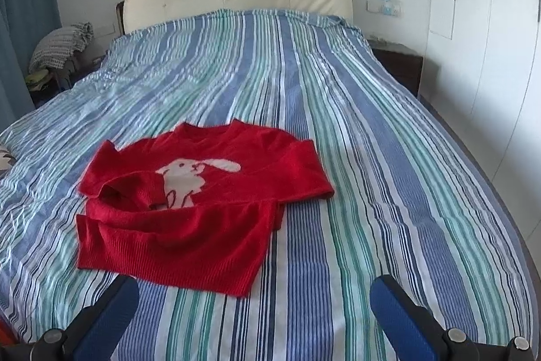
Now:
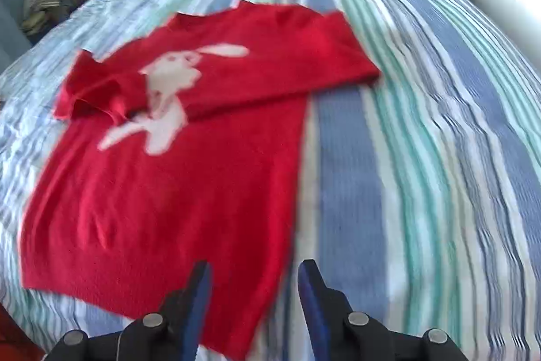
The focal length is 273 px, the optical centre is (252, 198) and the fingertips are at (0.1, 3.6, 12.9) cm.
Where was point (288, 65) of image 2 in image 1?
[270, 183]
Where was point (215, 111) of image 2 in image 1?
[217, 211]
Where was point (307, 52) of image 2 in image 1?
[284, 174]
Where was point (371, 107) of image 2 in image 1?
[325, 215]
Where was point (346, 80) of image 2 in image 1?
[310, 196]
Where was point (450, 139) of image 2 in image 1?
[378, 234]
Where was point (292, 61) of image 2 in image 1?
[273, 180]
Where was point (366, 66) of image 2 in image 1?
[324, 186]
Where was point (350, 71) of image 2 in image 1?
[313, 190]
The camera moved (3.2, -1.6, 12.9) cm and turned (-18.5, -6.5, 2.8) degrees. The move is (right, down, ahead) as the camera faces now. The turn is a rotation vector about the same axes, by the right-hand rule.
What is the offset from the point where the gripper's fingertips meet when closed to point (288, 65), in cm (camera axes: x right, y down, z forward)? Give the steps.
Same point in image 1: (270, 183)
Lens distortion: too large to triangulate
Depth ≈ 28.2 cm
Right of the camera ≈ 4.2 cm
Down from the camera ≈ -15.1 cm
Offset = (right, down, depth) - fingertips = (4.2, -15.1, 28.2) - (0.1, 3.6, 12.9) = (4.1, -18.7, 15.3) cm
Between the fingers? no
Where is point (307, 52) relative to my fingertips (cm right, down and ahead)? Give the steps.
Same point in image 1: (284, 174)
Lens distortion: too large to triangulate
Depth ≈ 28.6 cm
Right of the camera ≈ 6.6 cm
Down from the camera ≈ -17.2 cm
Offset = (right, down, depth) - fingertips = (6.6, -17.2, 28.6) - (0.1, 3.6, 12.9) = (6.5, -20.8, 15.7) cm
Between the fingers? no
